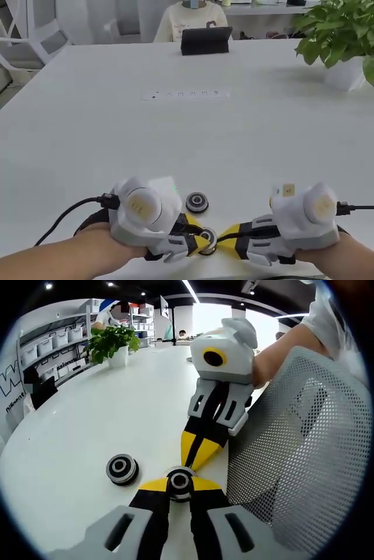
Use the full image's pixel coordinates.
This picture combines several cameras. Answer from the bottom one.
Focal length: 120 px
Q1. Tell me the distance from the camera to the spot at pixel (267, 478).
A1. 117 millimeters

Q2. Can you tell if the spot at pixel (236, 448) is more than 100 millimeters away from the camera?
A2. Yes

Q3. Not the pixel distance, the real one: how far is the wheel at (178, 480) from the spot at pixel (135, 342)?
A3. 722 millimeters

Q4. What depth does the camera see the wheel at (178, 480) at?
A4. 127 millimeters

